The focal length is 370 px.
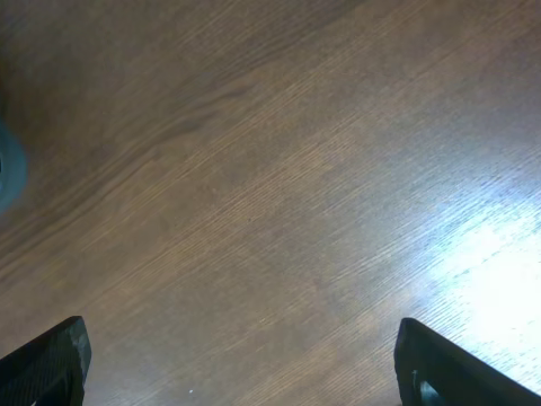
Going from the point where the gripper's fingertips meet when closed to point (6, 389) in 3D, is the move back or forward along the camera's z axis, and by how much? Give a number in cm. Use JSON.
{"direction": "back", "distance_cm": 3.5}

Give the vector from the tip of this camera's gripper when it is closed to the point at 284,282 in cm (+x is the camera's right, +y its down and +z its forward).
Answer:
(1.9, 3.7, 23.6)

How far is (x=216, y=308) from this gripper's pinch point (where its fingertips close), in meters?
0.251

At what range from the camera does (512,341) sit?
332 mm

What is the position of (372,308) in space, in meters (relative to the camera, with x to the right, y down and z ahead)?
(0.090, 0.094, 0.332)

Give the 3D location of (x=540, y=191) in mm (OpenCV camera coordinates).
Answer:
(226, -10, 322)

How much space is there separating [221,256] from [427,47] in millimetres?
251

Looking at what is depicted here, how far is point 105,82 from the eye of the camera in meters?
0.319

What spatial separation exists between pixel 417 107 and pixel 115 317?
0.331m

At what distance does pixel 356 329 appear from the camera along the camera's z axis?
334 millimetres

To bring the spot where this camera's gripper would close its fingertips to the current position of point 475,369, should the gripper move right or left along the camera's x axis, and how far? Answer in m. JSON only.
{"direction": "right", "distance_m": 0.045}

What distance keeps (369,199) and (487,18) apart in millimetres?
176

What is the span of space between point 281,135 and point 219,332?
0.187m

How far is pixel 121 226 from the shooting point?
329 mm

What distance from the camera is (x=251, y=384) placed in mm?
339

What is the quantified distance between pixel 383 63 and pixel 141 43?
21.1cm

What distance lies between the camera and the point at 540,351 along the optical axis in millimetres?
333

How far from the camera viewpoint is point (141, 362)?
13.34 inches

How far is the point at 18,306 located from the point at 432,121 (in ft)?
1.369

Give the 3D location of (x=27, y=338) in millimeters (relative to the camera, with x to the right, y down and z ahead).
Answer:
(-237, 133, 339)

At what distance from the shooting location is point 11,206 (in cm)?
32.9

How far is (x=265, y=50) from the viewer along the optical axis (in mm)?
315
